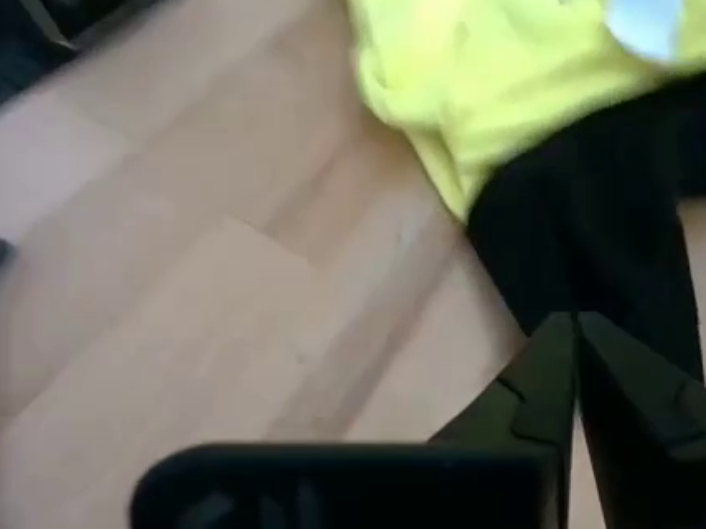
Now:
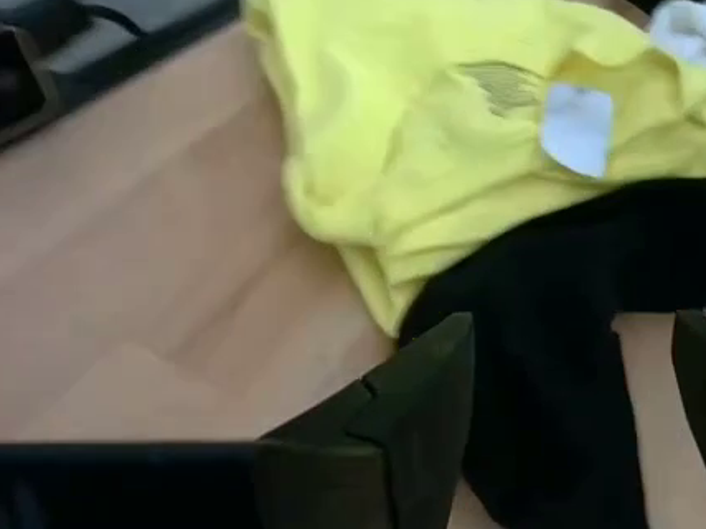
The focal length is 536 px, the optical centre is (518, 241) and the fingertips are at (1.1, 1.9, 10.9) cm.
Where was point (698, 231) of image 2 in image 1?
out of view
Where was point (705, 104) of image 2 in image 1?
out of view
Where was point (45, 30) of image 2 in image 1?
out of view
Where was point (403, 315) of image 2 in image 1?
[472, 200]
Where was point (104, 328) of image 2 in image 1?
[205, 207]
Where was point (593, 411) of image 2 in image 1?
[655, 283]
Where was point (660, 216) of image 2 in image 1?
out of view
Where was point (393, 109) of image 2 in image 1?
out of view
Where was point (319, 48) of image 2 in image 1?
out of view
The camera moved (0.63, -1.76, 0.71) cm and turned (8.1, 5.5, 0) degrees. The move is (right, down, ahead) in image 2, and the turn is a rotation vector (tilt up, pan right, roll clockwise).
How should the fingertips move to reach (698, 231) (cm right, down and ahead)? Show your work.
Match in image 1: out of view, so can't triangulate
Estimated depth ~ 26.1 cm
Right of the camera = (x - centre x) * depth / focal length = (698 - 518) * 26.1 / 536 = 8.8 cm
Down from the camera = (y - centre y) * depth / focal length = (231 - 241) * 26.1 / 536 = -0.5 cm
Offset = (right, down, depth) - fingertips = (8.8, -0.5, 26.1) - (1.1, 1.9, 10.9) = (7.7, -2.4, 15.2) cm
Is that point where the fingertips would close? no
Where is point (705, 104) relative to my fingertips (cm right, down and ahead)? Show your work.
Match in image 1: out of view, so can't triangulate
Estimated depth ~ 27.6 cm
Right of the camera = (x - centre x) * depth / focal length = (705 - 518) * 27.6 / 536 = 9.6 cm
Down from the camera = (y - centre y) * depth / focal length = (104 - 241) * 27.6 / 536 = -7.1 cm
Offset = (right, down, depth) - fingertips = (9.6, -7.1, 27.6) - (1.1, 1.9, 10.9) = (8.5, -9.0, 16.7) cm
Is that point where the fingertips would close? no
